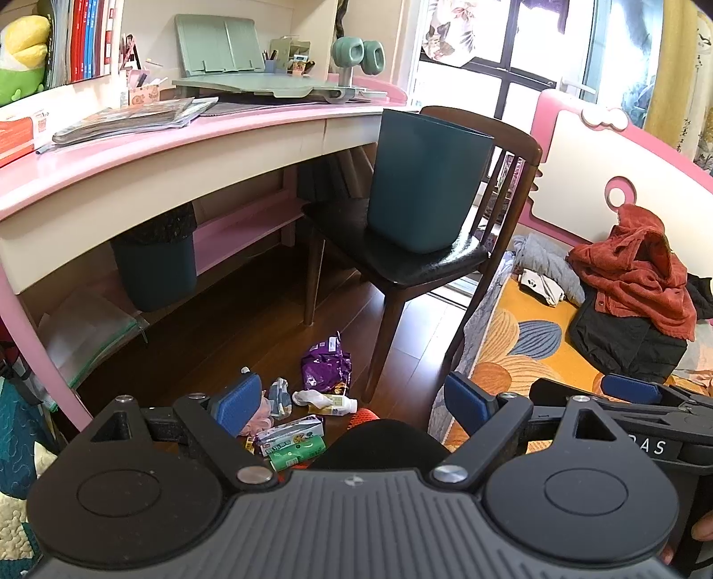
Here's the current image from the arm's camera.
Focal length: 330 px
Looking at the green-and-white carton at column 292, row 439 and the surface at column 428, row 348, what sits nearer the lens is the green-and-white carton at column 292, row 439.
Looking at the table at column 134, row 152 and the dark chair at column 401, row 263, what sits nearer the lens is the table.
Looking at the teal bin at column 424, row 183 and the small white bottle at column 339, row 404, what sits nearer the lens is the teal bin.
